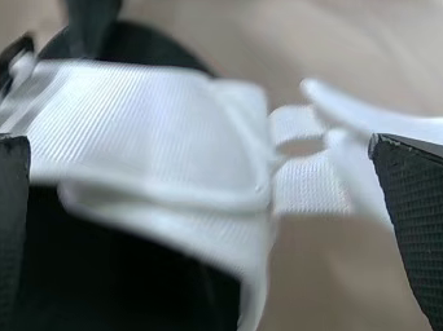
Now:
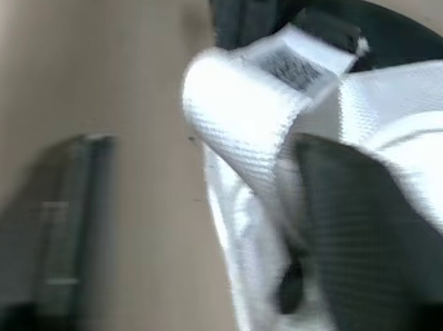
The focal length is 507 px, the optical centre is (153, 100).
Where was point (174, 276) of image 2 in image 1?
out of view
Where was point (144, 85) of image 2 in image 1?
out of view
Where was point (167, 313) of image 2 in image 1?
out of view
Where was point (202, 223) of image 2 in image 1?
out of view
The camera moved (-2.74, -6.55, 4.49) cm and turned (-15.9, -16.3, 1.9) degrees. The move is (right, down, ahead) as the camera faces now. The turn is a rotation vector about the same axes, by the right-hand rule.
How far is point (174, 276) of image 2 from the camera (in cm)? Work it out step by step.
In image 1: out of view, so can't triangulate
Estimated depth: about 15.6 cm
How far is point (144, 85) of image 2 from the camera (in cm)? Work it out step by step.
In image 1: out of view, so can't triangulate
Estimated depth: about 20.0 cm
